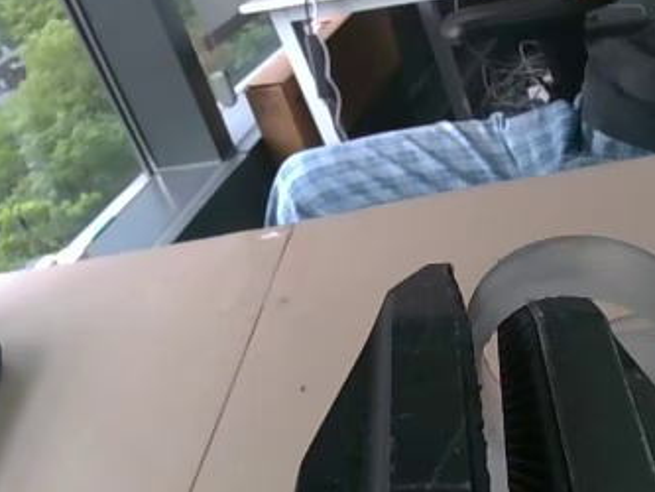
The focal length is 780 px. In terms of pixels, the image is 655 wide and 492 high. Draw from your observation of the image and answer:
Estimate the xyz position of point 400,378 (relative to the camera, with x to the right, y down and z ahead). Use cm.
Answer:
(0.7, 1.2, 7.2)

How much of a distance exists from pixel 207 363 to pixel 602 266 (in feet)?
1.345

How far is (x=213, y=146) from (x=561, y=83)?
807 millimetres

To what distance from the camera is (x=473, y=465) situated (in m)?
0.063

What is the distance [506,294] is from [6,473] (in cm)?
43.9

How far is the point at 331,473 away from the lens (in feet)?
0.217

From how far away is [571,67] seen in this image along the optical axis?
1.067 metres

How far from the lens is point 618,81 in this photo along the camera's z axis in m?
0.867

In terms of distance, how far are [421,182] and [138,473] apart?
2.136ft

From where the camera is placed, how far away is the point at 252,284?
22.05 inches

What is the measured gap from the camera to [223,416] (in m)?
0.446

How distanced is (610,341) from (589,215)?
0.445m

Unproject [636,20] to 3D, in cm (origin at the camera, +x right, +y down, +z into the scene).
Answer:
(37.9, -27.8, 91.7)

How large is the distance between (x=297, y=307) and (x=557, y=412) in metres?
0.449

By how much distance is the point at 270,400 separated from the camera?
0.444 metres

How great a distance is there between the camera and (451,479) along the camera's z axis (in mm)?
61

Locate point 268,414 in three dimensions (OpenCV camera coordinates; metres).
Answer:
(-0.032, 0.093, 0.435)

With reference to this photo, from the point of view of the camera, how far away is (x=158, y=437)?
451 mm
